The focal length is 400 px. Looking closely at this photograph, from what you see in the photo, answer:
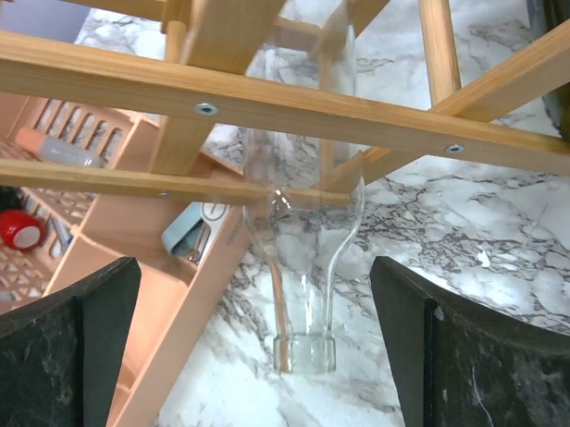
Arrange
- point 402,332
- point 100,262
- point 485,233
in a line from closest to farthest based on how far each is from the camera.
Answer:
point 402,332 → point 485,233 → point 100,262

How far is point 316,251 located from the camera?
0.610ft

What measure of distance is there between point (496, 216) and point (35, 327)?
0.234 m

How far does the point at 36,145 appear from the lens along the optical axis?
1.269 ft

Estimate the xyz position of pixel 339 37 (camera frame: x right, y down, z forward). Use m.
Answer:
(0.025, -0.082, 0.187)

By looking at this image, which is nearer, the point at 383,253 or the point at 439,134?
the point at 439,134

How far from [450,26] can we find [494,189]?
10.5 cm

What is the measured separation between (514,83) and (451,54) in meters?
0.043

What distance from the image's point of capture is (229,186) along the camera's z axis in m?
0.229

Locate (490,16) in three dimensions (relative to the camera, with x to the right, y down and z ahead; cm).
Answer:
(13.4, -12.9, 26.4)

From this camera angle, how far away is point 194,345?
292 mm

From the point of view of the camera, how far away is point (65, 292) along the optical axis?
0.107 meters

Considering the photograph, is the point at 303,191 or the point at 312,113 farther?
the point at 303,191

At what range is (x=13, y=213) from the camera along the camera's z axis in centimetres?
36.3

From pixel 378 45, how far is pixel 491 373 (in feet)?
0.876

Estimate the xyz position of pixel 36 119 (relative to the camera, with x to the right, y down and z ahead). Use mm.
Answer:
(-272, -103, 426)

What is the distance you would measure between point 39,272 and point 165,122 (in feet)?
0.873

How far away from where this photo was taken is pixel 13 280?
12.30 inches

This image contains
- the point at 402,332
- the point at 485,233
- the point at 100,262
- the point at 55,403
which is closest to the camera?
the point at 55,403

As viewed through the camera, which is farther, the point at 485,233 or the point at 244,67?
the point at 485,233

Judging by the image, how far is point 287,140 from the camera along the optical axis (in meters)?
0.180

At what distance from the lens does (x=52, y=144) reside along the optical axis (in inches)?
14.96

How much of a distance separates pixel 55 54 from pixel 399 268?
0.120m
